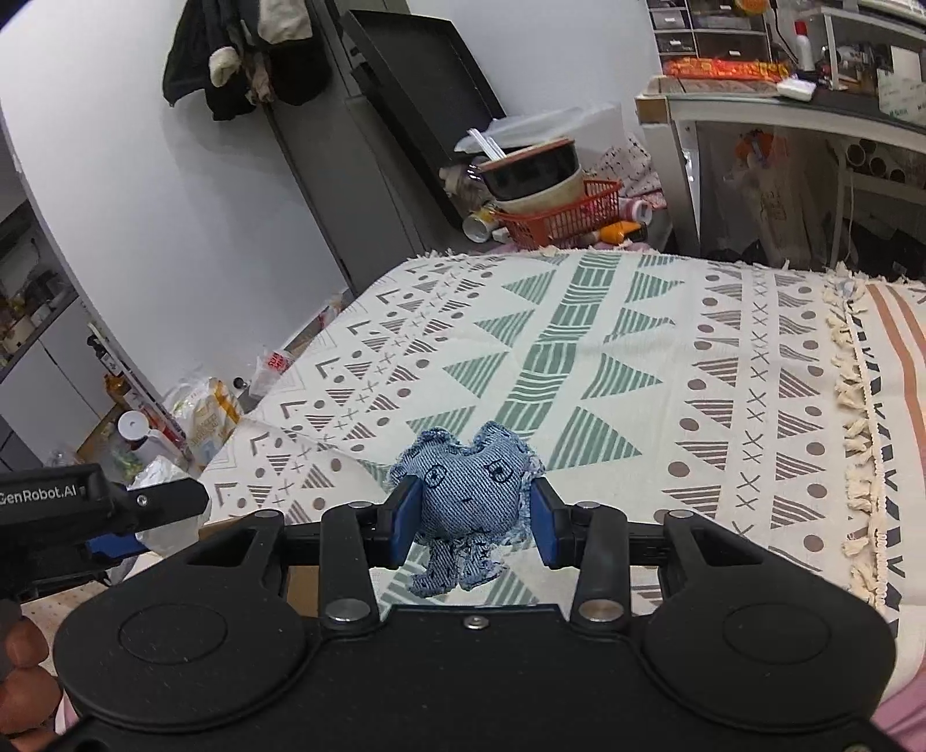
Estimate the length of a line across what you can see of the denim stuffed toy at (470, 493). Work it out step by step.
Physical span ≈ 4.6 cm
Edge pixels: (462, 445), (485, 582)
Apparent span = √((485 − 462)² + (582 − 445)²) = 139 px
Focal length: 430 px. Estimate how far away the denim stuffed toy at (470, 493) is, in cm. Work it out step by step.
Depth = focal length × physical span / apparent span = 430 × 4.6 / 139 = 14.2 cm
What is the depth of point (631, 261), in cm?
53.7
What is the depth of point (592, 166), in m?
0.788
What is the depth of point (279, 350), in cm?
144.2
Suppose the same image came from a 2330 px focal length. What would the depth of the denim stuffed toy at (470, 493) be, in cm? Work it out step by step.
Depth = focal length × physical span / apparent span = 2330 × 4.6 / 139 = 77.1 cm
